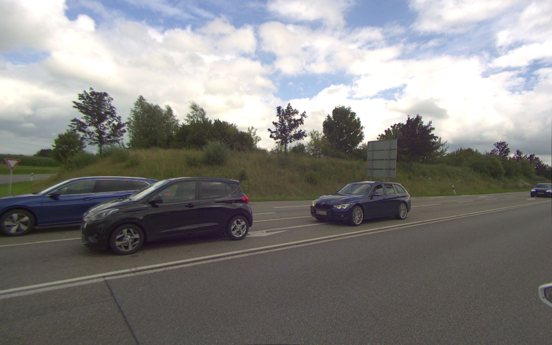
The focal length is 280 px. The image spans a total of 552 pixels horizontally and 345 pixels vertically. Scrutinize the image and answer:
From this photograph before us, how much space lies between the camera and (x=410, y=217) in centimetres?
1102

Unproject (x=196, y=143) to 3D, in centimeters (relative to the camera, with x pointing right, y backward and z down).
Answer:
(-1012, -3509, -372)

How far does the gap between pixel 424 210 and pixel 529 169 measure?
8693cm

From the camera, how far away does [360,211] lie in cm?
949

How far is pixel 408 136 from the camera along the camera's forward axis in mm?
38325

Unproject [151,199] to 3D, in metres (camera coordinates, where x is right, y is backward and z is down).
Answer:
(-2.55, -5.70, 0.48)

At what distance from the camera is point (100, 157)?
3013 centimetres

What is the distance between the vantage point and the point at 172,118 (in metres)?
42.6

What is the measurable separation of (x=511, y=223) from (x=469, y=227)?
236cm

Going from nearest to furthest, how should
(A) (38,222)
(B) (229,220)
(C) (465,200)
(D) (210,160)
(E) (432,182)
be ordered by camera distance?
(B) (229,220), (A) (38,222), (C) (465,200), (D) (210,160), (E) (432,182)

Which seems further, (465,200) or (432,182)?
(432,182)

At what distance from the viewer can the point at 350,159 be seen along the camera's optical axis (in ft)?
120

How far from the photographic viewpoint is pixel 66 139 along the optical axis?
2299 inches

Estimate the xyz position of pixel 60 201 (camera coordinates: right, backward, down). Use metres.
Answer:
(-5.83, -7.59, 0.71)

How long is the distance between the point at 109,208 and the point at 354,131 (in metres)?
40.5

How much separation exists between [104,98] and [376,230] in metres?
34.9

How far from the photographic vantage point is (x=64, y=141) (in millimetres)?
58722

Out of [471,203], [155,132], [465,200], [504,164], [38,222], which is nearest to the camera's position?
[38,222]

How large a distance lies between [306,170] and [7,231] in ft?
77.1

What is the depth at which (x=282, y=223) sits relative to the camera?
356 inches

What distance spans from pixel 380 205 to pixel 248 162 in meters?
19.5

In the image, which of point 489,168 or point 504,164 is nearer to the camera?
point 489,168

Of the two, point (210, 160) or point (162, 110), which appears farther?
point (162, 110)
